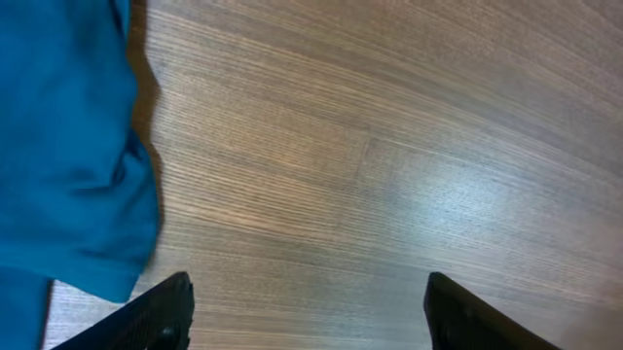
So how much further back is the spot at [173, 126] than the bright blue cloth garment at [58, 146], then? (Unit: cm) A rough figure will do.
=> 4cm
Which object has the greater depth, the spot at [153, 323] or the spot at [136, 258]?
=> The spot at [136, 258]
please estimate depth for the spot at [16, 39]
(Unit: cm) A rough figure will do.
=> 15cm
How far off is the spot at [173, 126] from the bright blue cloth garment at [58, 146]? (Unit: cm) A rough figure will do.
=> 7cm
Compare the depth of the spot at [48, 57] and the spot at [461, 101]. Which is farther?
=> The spot at [461, 101]
how far away is the spot at [461, 101] from the spot at [16, 39]
(Unit: cm) A rough figure will do.
=> 31cm
